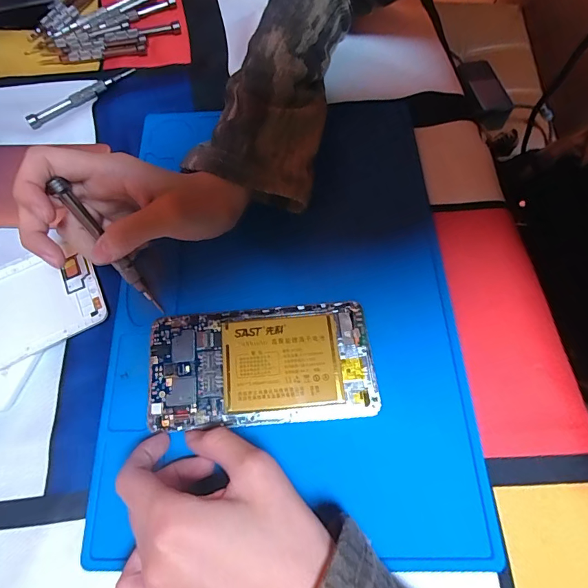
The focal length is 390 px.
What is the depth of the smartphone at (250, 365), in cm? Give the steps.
Edges: (147, 383), (373, 364)
Real size parallel to the image plane: about 14.4 cm
Size in the image = sqrt((373 - 147)^2 + (383 - 364)^2) = 227 px
Depth = focal length * real size / size in the image = 390 * 14.4 / 227 = 24.7 cm
